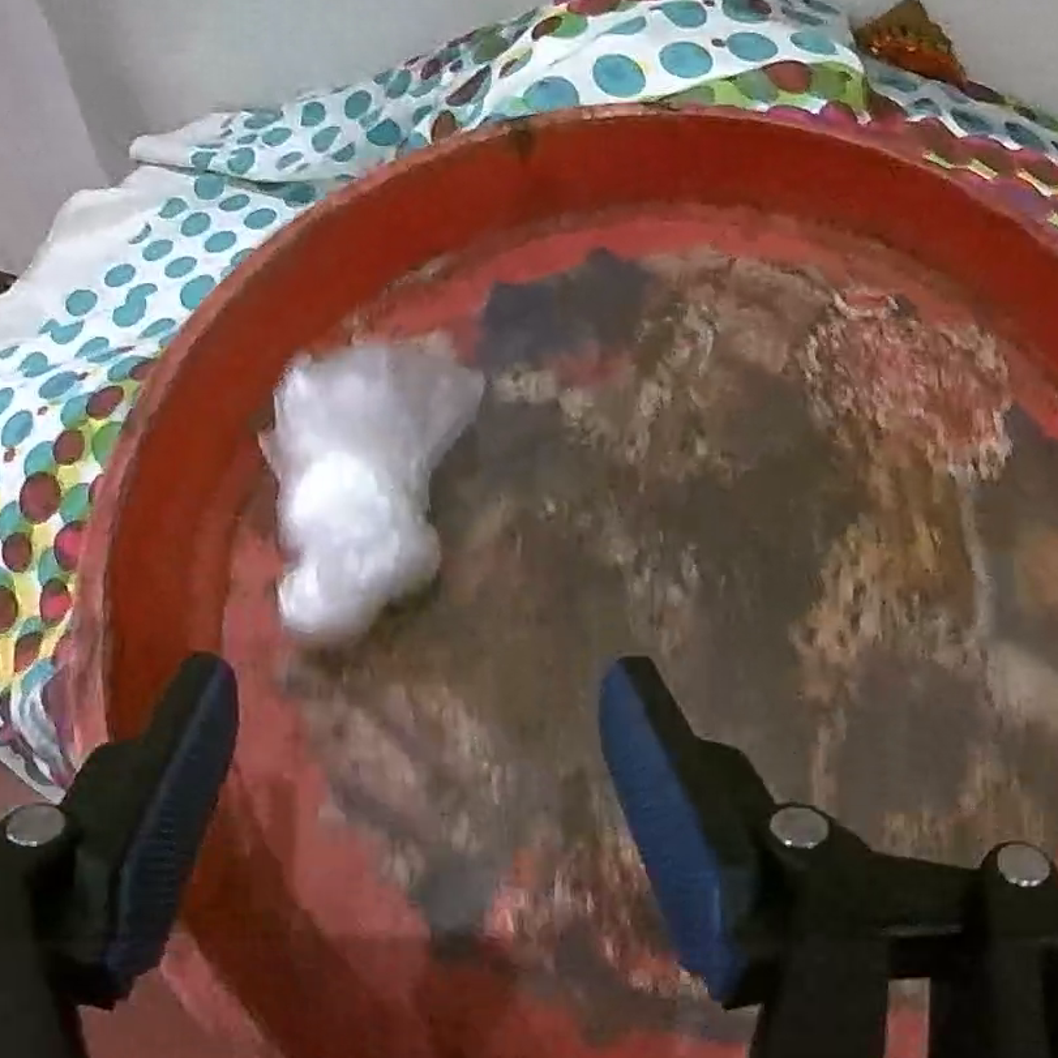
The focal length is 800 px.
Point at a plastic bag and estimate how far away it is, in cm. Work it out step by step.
Pixel: (367, 420)
Edge pixels: (314, 643), (391, 345)
Span in the image = sqrt((391 - 314)**2 + (643 - 345)**2) = 308 px
Physical span ~ 7.1 cm
Distance from the camera = focal length * physical span / span in the image = 800 * 7.1 / 308 = 18.4 cm
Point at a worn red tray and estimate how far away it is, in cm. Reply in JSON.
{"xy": [817, 432], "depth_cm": 21.3}
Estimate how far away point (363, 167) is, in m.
0.51
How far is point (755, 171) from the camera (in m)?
0.26
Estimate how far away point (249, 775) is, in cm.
17.4
